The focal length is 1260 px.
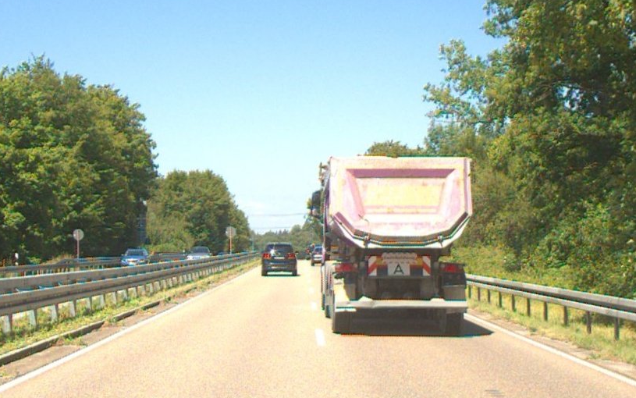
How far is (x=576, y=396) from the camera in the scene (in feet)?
44.6

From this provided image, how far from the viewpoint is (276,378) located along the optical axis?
15.2 metres

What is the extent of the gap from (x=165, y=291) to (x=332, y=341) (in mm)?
18383

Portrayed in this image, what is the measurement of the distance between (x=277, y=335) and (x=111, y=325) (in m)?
4.04

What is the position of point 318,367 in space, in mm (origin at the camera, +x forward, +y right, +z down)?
(16657, 4, 2134)

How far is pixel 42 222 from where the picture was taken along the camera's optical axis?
76135 mm

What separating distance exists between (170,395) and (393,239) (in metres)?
8.41

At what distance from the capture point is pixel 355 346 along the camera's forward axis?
20.9m

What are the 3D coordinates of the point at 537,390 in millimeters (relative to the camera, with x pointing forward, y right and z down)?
(14020, 2436, 2037)

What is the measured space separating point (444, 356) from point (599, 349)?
2.80 metres

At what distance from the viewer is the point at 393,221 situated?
21195 millimetres

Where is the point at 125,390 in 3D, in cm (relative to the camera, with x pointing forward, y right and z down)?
(1385, -214, 202)

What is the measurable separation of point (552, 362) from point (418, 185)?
4.80 metres

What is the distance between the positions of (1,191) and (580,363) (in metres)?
60.5

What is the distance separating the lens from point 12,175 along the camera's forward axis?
7839cm

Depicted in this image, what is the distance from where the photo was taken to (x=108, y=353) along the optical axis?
19.1 meters

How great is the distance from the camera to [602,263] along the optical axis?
3408 centimetres

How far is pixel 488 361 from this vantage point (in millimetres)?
17590
